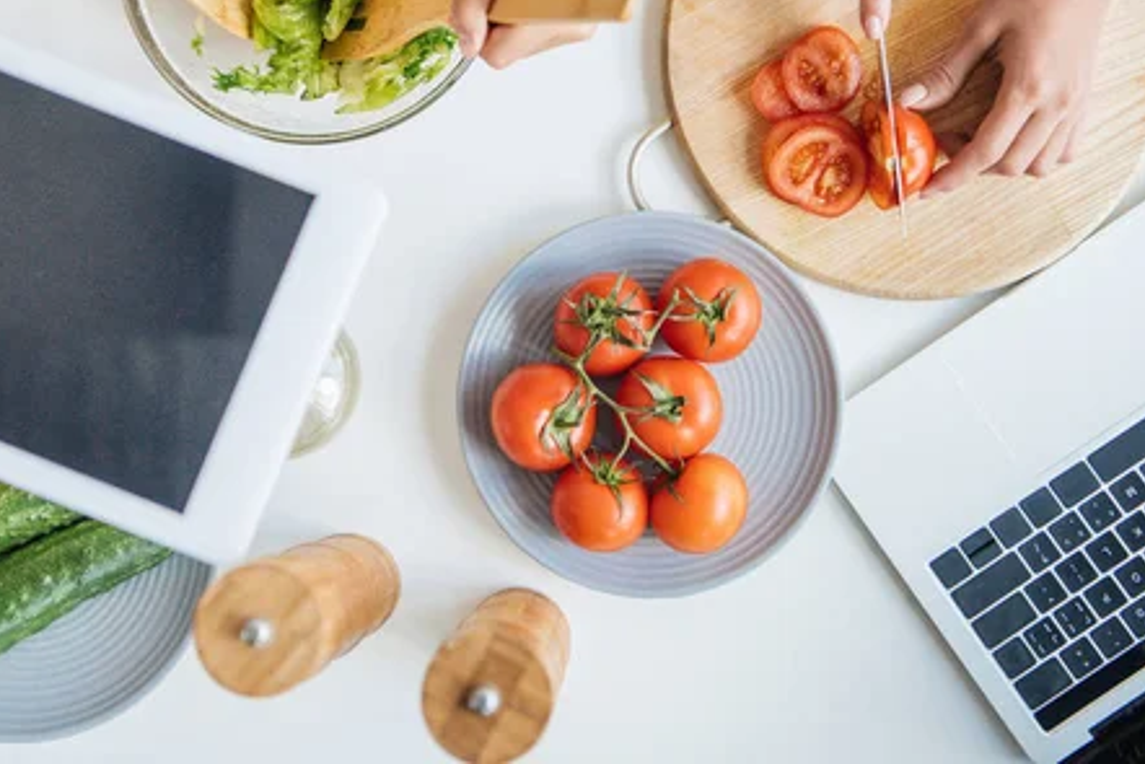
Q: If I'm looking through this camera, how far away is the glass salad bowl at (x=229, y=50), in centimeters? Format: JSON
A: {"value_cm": 81.8}
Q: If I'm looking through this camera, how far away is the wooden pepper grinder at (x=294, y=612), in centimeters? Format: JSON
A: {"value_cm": 68.0}
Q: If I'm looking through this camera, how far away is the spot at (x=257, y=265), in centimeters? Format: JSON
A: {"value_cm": 59.9}
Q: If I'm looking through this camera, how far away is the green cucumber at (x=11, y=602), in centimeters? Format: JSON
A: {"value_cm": 79.3}
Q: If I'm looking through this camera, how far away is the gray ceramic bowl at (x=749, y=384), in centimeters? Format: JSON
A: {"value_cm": 84.7}
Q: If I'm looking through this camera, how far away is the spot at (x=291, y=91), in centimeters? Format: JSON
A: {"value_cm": 80.3}
